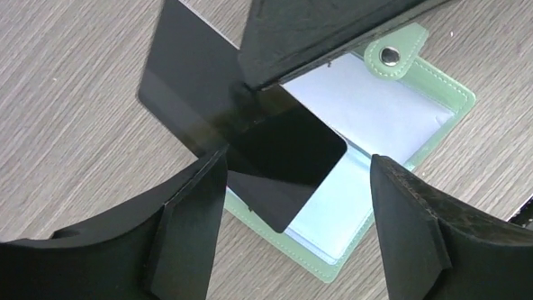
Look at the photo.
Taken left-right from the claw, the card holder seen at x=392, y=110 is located 56 mm to the right.
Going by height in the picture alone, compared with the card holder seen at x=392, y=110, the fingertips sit lower.
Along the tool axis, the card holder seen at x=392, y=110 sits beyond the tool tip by 68 mm.
